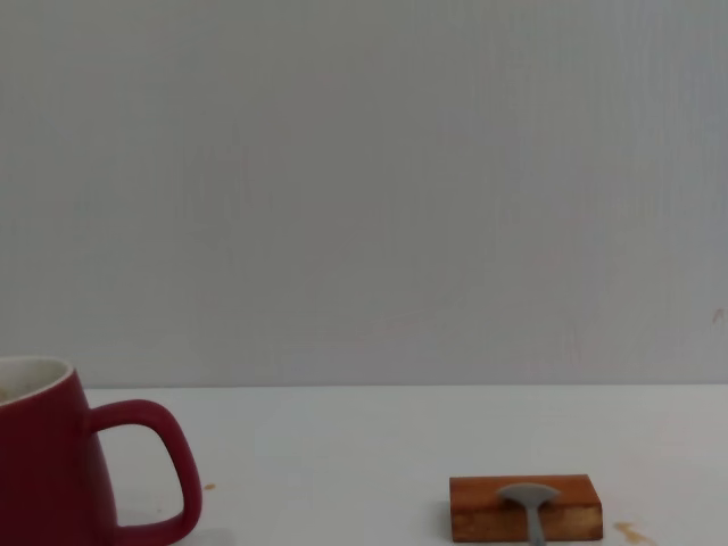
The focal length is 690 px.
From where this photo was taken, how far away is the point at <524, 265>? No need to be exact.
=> The camera is 0.46 m from the point at <524, 265>.
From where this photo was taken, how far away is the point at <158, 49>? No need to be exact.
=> The camera is 0.46 m from the point at <158, 49>.
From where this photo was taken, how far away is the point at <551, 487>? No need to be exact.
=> The camera is 0.29 m from the point at <551, 487>.
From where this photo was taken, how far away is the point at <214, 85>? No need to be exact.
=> The camera is 0.46 m from the point at <214, 85>.
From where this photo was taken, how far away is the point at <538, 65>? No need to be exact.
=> The camera is 0.43 m from the point at <538, 65>.
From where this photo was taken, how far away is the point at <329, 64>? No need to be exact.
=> The camera is 0.44 m from the point at <329, 64>.
